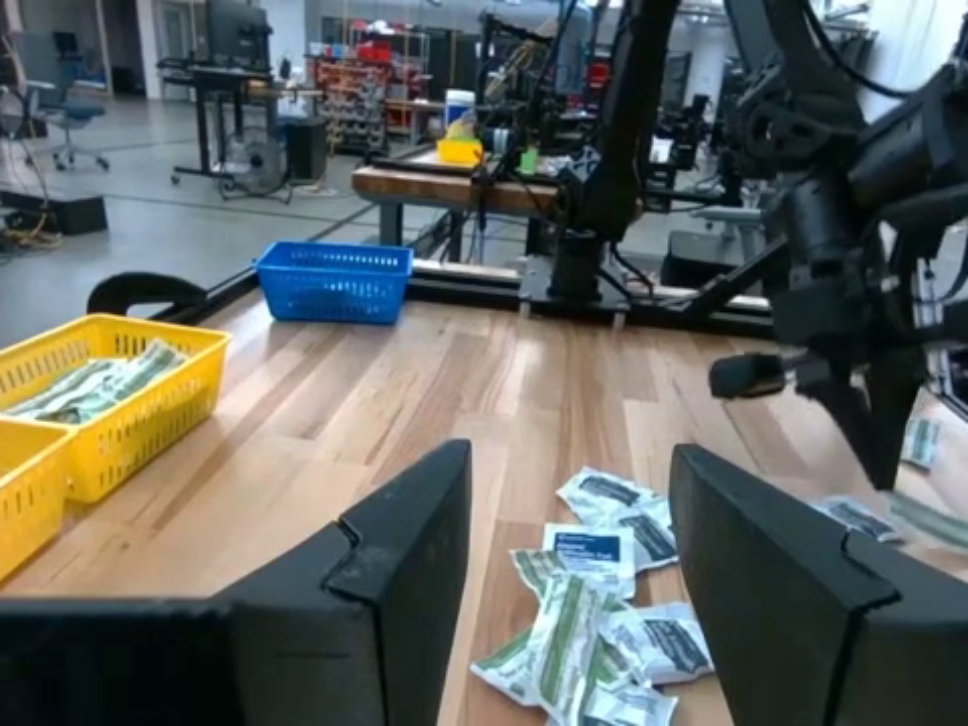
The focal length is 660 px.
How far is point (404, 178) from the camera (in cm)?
120.0
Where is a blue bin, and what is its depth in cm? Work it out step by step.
Pixel: (327, 281)
Edge pixels: (260, 279), (405, 285)
Apparent size = sqrt((405 - 260)**2 + (285 - 279)**2) = 145 px
Real size ~ 14.3 cm
Distance = focal length * real size / apparent size = 660 * 14.3 / 145 = 65.1 cm
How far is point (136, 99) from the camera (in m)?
4.64
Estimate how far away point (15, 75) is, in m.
3.63
